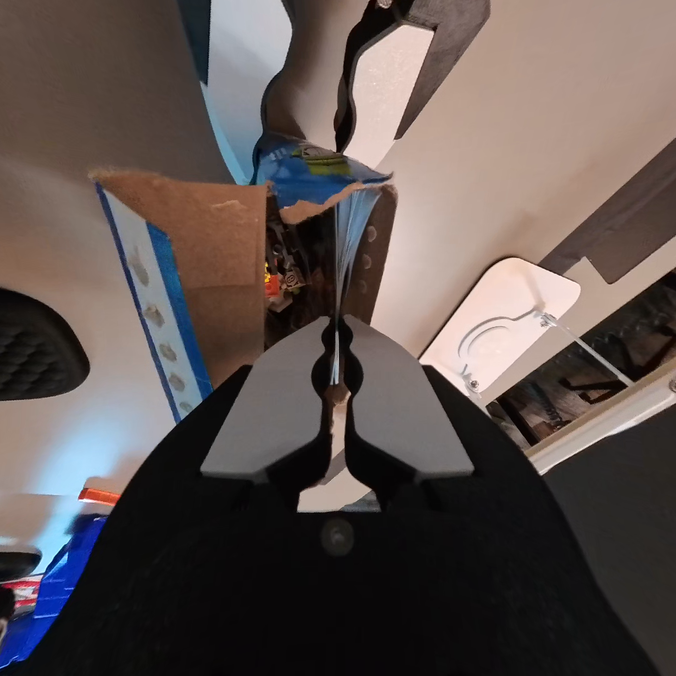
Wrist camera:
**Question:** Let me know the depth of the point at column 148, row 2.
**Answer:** 0.158m

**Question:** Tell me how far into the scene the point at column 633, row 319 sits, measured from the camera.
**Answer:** 1.649m

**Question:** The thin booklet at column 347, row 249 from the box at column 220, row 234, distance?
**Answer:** 0.050m

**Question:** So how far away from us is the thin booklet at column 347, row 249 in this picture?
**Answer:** 0.117m

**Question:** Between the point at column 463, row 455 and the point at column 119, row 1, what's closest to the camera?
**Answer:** the point at column 463, row 455

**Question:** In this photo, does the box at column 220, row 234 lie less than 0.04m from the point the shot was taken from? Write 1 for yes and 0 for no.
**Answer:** 0

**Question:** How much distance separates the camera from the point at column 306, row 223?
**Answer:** 0.138m

